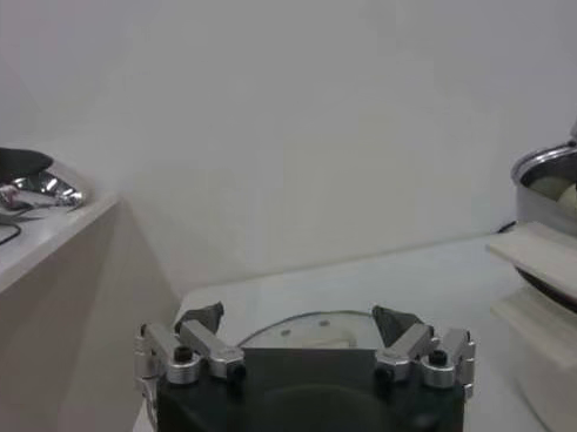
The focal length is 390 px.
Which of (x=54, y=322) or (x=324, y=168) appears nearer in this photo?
(x=324, y=168)

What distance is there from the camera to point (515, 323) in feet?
0.950

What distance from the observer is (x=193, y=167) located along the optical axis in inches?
25.38

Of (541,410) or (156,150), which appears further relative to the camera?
(156,150)

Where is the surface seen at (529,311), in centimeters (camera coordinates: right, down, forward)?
(18.3, 7.3, 29.3)

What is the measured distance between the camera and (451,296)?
0.551 meters

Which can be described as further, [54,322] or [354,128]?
[54,322]

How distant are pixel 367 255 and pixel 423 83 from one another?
30.6cm

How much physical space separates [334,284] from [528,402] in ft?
1.027

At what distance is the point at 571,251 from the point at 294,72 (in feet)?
1.534

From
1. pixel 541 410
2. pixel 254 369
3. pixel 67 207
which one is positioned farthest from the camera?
pixel 67 207

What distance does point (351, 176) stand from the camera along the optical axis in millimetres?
662

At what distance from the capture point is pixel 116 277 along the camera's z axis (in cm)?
70.7

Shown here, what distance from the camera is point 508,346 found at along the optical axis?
446 mm

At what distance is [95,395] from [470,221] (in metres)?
0.820

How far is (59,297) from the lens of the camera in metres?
0.715

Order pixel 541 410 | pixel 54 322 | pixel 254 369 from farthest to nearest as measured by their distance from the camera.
pixel 54 322 > pixel 541 410 > pixel 254 369

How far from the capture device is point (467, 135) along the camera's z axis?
646 millimetres

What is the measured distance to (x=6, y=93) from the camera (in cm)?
59.3

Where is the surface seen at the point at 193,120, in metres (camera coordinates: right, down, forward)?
(-0.153, -0.154, 0.620)

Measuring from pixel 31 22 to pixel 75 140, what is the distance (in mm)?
176

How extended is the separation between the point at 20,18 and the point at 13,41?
0.036m

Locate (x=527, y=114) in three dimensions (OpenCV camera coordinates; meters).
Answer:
(0.395, -0.168, 0.639)
